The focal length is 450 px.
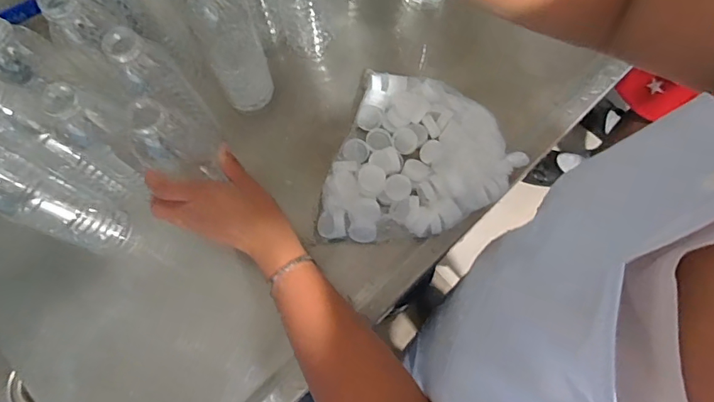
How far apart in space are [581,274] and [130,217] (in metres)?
0.498

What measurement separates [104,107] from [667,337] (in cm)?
44.7

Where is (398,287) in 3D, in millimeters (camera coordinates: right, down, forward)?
(48, 99, 514)

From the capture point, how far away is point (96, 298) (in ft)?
1.763

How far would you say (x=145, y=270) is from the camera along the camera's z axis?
54.7 cm

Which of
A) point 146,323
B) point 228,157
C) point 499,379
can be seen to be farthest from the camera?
point 146,323

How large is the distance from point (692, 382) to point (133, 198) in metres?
0.559

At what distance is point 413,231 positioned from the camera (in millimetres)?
517

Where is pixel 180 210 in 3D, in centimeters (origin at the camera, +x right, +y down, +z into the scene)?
(-17.3, 0.9, 44.3)

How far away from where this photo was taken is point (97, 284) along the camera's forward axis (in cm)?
54.1

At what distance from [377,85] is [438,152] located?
11.7cm

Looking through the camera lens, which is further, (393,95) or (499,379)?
(393,95)

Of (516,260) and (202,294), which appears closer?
(516,260)

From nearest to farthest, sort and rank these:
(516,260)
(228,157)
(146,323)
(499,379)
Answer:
1. (499,379)
2. (516,260)
3. (228,157)
4. (146,323)

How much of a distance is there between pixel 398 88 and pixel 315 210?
0.184 meters

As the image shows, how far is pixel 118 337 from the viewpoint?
524 millimetres

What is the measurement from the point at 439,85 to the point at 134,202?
40.4cm

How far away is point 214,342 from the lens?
0.519m

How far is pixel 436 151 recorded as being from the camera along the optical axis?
1.776 ft

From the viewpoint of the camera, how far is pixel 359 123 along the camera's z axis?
1.890ft

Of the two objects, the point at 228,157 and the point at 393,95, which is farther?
the point at 393,95

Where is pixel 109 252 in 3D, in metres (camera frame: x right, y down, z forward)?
(-0.296, 0.062, 0.541)

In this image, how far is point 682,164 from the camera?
0.243m
